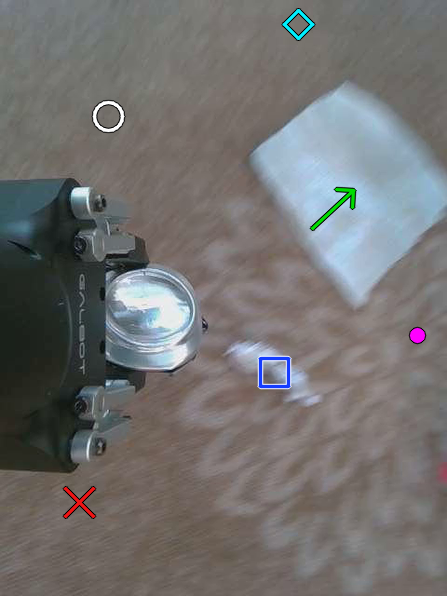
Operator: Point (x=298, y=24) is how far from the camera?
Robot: 406 mm
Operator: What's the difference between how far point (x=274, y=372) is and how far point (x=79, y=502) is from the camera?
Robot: 58 mm
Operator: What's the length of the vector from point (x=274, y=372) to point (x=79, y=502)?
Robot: 195 mm
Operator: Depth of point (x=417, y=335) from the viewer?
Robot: 413 mm
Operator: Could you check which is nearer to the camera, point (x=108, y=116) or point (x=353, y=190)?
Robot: Point (x=108, y=116)
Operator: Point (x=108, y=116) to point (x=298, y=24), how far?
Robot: 251 mm
